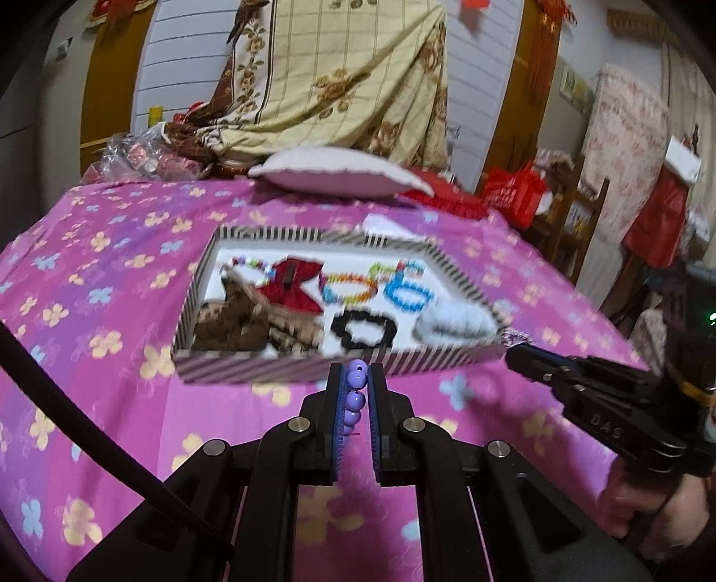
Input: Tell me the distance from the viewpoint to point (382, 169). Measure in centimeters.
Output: The depth is 57.2 centimeters.
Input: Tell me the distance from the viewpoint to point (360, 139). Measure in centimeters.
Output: The depth is 93.5 centimeters.
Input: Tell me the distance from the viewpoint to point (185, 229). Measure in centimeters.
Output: The depth is 38.2 centimeters.
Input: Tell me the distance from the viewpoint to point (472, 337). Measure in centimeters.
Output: The depth is 26.6 centimeters.
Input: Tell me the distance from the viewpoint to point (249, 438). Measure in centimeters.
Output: The depth is 16.5 centimeters.
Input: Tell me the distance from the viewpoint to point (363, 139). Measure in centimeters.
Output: The depth is 93.4 centimeters.
